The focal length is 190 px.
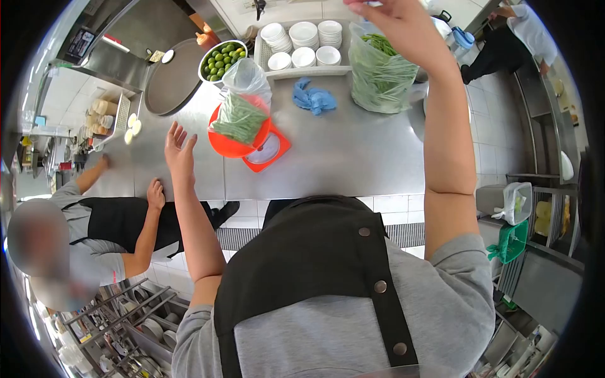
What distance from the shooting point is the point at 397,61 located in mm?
294

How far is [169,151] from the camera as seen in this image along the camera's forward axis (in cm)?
33.3

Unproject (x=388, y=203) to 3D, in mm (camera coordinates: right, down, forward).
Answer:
(696, 72, 1386)

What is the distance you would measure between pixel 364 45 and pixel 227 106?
336 mm

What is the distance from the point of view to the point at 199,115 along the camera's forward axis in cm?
62.3

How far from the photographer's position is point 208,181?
0.622 meters

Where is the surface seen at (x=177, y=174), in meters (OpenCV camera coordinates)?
(-0.248, -0.041, 0.340)

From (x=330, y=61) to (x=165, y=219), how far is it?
85.8 centimetres

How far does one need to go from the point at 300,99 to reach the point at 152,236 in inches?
28.84

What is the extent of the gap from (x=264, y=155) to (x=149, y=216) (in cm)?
53.2

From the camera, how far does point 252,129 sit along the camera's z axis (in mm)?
414

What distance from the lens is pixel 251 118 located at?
16.14 inches

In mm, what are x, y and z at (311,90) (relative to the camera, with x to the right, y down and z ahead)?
(40, -321, 536)

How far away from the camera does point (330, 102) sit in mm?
519

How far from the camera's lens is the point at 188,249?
35.4 centimetres

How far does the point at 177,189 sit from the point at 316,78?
0.541m

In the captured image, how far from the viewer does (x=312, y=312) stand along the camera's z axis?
0.568ft
